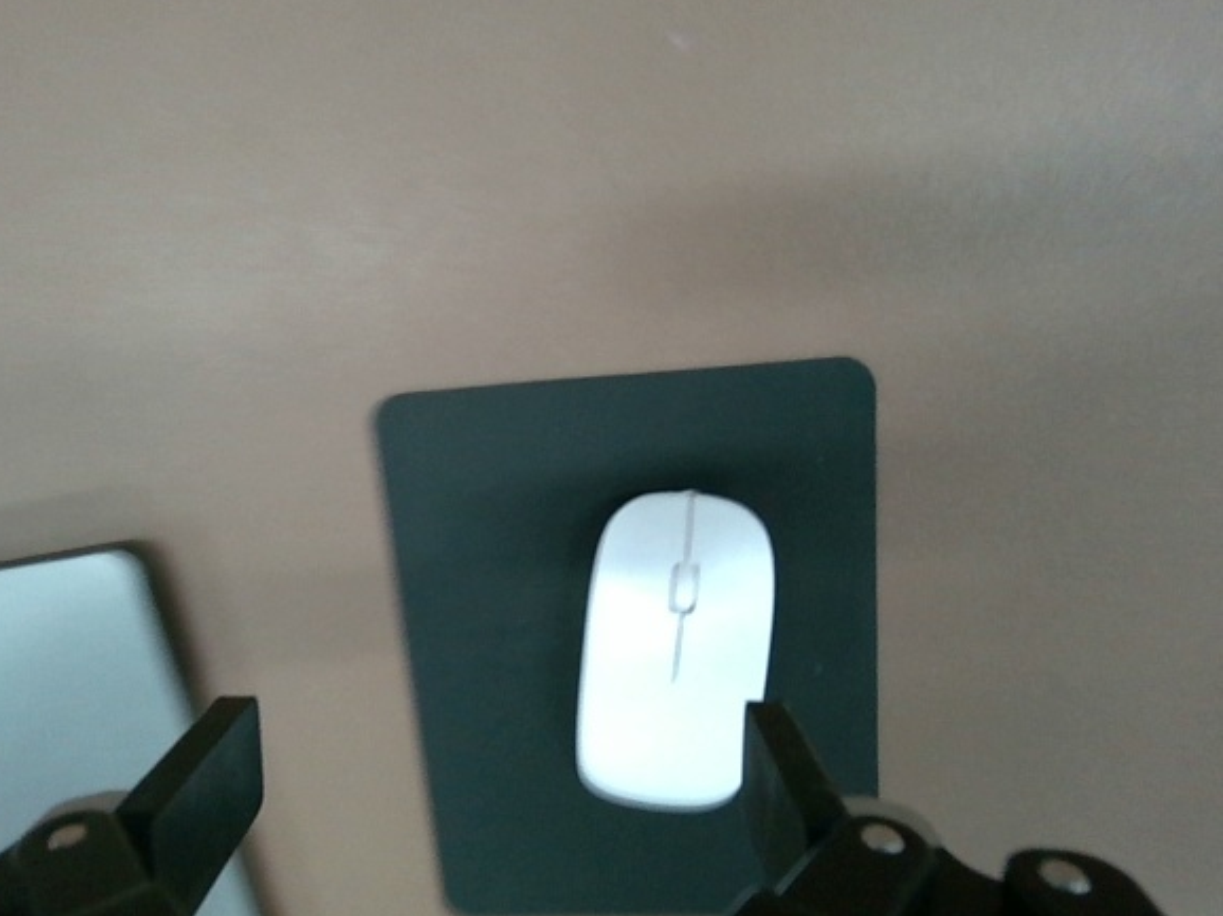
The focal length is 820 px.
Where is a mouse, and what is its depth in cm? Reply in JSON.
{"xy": [680, 614], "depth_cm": 25.6}
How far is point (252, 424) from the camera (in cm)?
27.9
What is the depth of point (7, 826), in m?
0.311
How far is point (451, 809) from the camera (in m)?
0.306
